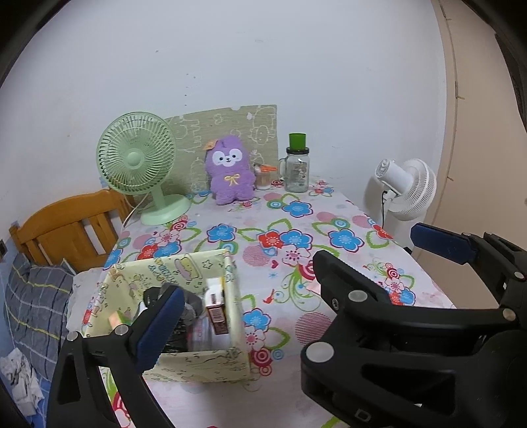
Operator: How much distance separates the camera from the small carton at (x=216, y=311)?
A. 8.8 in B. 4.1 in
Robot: A
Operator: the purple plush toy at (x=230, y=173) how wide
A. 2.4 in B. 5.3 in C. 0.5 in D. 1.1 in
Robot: B
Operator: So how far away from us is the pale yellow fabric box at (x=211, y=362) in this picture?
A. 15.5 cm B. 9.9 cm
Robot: A
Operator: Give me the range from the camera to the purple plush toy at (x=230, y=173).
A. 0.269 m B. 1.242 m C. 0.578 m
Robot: C
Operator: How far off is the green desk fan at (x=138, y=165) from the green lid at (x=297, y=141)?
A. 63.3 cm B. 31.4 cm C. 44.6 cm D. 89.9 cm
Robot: C
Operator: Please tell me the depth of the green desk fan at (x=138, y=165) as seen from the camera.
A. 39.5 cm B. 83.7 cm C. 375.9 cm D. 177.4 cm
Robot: A
